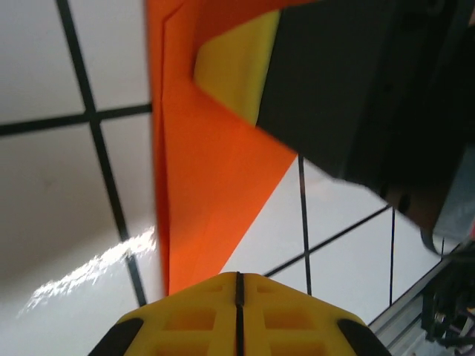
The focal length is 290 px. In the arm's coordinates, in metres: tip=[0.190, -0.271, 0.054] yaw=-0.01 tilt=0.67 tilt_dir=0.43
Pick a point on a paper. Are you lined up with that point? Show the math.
Paper: pixel (208, 186)
Going straight down, the gripper lands at: (179, 240)
Gap right in the image ~ 0.015 m
Gap up in the image ~ 0.022 m
Image right, in the arm's axes = (cos(yaw), sin(yaw)) = (cos(-0.01), sin(-0.01)) = (1.000, -0.010)
Image up, in the arm's axes = (-sin(yaw), cos(yaw)) = (0.010, 1.000)
Move = gap right * image right + gap up * image up = 0.015 * (1.000, -0.010) + 0.022 * (0.010, 1.000) = (0.015, 0.022) m
Goal = tip + move = (0.190, -0.271) + (0.015, 0.022) = (0.205, -0.249) m
Length of the move = sqrt(0.015**2 + 0.022**2) = 0.027 m
Lined up (within 0.02 m)? 0.027 >= 0.02, so no
